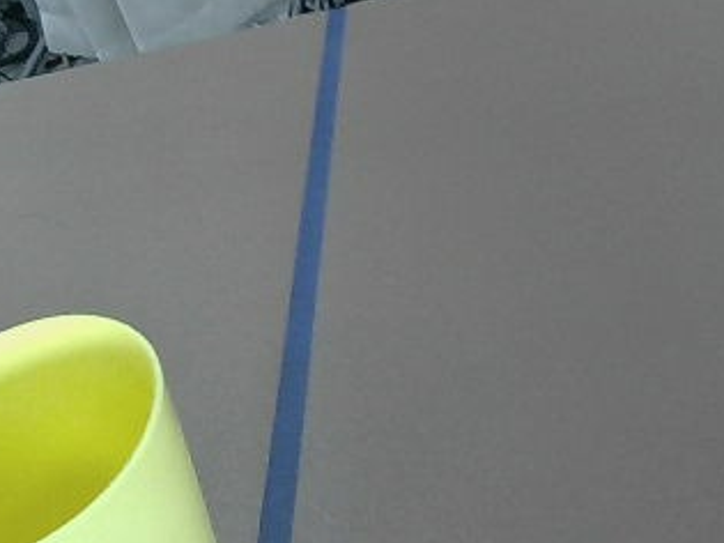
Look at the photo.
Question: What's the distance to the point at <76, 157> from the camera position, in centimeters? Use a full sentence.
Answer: From the viewpoint of this photo, the point at <76, 157> is 51.3 centimeters away.

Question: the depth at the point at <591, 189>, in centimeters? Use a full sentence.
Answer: The point at <591, 189> lies at roughly 40.3 centimeters from the camera.

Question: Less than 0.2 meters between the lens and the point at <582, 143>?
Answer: No

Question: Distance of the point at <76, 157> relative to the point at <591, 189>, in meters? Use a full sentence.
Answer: The estimated distance from the point at <76, 157> to the point at <591, 189> is 0.250 meters.

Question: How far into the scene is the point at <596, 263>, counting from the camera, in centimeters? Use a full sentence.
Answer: The range from the camera to the point at <596, 263> is 37.4 centimeters.

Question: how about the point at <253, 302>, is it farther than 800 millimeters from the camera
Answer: No

